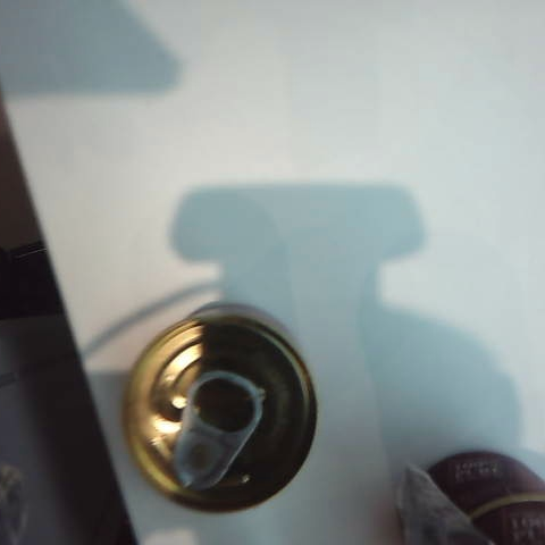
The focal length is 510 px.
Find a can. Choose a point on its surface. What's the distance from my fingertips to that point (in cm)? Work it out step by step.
Where the fingertips would meet: at (213, 471), depth ≈ 9.6 cm
Can: at (221, 400), depth ≈ 14.2 cm
Forward = object depth - fingertip depth = 14.2 - 9.6 = 4.6 cm
Right of the fingertips ≈ -0.2 cm
Down from the fingertips ≈ -0.2 cm
Total distance = √(forward² + right² + down²) = √(4.6² + (-0.2)² + (-0.2)²) = 4.6 cm
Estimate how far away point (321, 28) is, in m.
0.175
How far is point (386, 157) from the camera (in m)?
0.175
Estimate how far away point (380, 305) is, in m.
0.176
